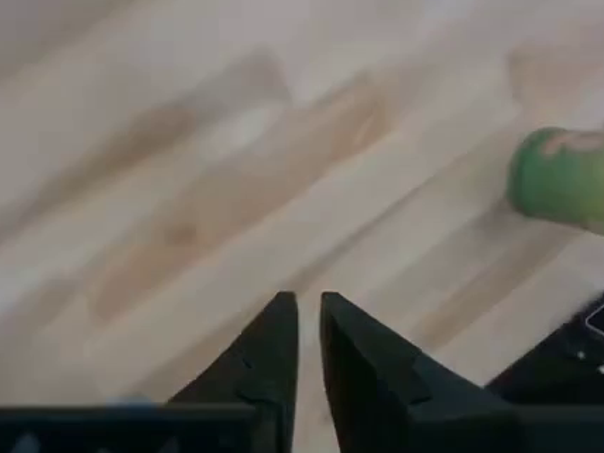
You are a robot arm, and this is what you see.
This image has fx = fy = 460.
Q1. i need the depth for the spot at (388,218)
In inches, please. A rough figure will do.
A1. 13 in

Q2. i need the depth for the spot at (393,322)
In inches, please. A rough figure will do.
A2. 14 in

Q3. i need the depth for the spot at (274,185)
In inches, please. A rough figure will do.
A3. 11 in

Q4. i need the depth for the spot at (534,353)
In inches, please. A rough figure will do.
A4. 17 in

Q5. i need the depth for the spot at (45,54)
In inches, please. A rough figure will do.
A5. 9 in

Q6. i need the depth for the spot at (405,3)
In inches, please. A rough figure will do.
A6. 12 in

